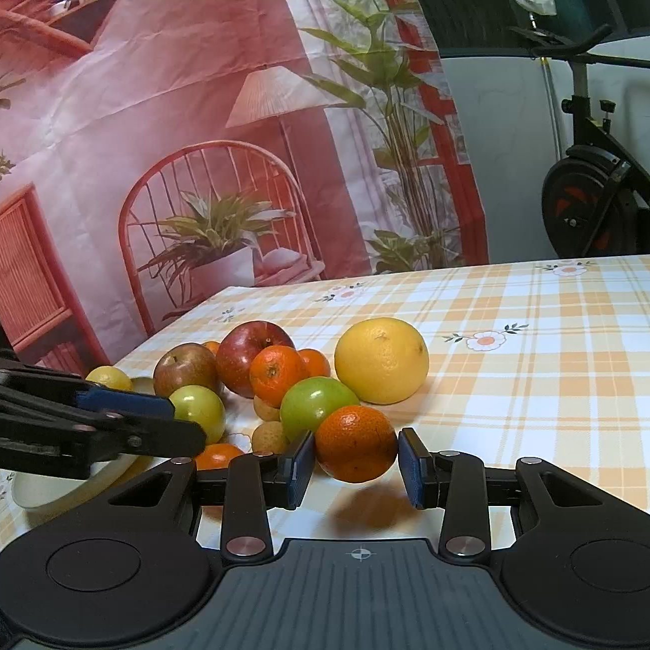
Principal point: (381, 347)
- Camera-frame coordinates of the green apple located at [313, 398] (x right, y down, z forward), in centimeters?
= (-2.4, 2.7, 20.3)
